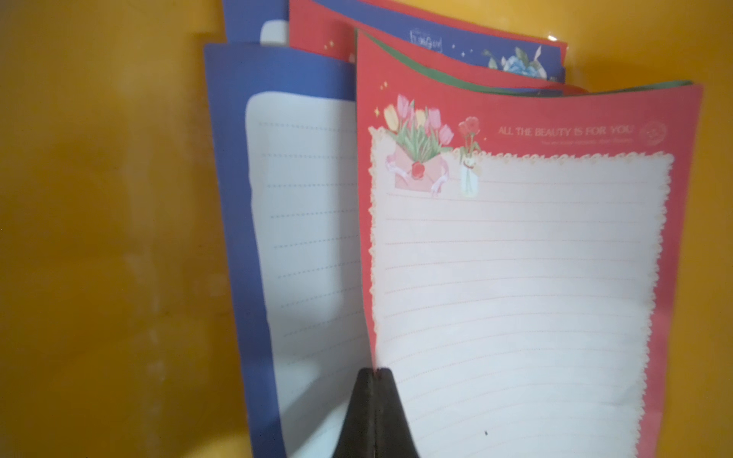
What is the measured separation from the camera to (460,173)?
0.348 ft

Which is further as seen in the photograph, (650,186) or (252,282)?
(650,186)

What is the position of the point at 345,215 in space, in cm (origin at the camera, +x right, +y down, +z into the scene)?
(-0.8, -0.6, 9.0)

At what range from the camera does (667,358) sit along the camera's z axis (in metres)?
0.124

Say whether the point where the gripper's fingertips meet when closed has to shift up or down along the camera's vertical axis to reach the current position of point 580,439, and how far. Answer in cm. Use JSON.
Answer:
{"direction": "down", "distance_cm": 4.8}

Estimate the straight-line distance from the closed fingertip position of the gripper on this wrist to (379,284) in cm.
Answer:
3.3

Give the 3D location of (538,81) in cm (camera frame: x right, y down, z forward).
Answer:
(8.6, -7.2, 13.0)

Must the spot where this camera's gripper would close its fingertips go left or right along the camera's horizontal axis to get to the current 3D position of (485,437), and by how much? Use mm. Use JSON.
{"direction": "right", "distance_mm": 53}

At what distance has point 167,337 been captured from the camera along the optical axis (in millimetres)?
78

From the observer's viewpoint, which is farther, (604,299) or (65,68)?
(604,299)

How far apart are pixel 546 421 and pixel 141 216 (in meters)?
0.188

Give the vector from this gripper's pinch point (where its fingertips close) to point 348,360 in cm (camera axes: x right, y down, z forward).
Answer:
(-0.8, -0.8, -0.3)

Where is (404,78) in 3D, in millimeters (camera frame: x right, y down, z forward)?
(12, -52, 91)

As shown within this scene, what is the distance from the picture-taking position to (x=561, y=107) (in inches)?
4.39

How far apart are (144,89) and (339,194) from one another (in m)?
0.061

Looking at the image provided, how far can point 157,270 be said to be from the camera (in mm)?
76

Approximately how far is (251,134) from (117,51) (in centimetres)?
3.8

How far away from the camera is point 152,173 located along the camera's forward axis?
0.242 ft

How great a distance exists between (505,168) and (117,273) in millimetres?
142

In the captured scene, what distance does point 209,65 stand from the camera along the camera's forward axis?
0.070 metres

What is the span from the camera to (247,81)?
73 mm

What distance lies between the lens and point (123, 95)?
0.070 metres

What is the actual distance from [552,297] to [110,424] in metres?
0.170

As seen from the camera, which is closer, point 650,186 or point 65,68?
point 65,68

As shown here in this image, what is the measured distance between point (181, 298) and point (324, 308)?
4.4 cm
